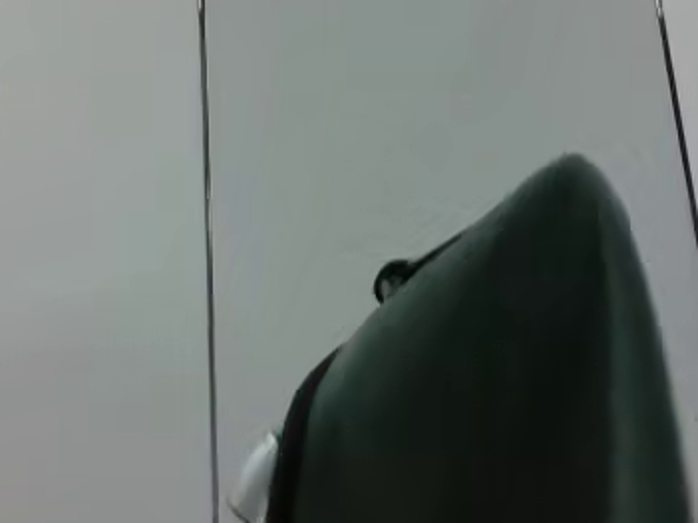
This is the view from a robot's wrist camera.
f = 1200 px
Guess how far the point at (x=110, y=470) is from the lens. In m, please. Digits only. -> 0.89
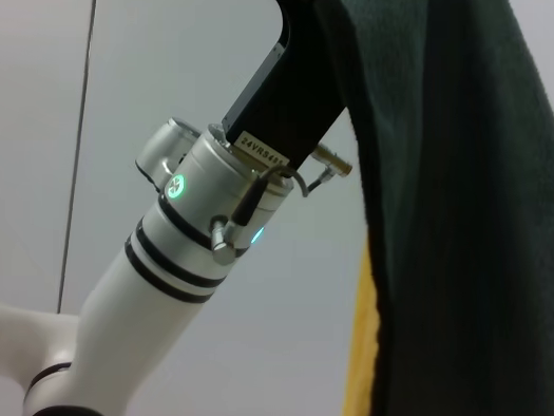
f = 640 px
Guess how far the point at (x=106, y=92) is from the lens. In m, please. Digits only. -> 0.82
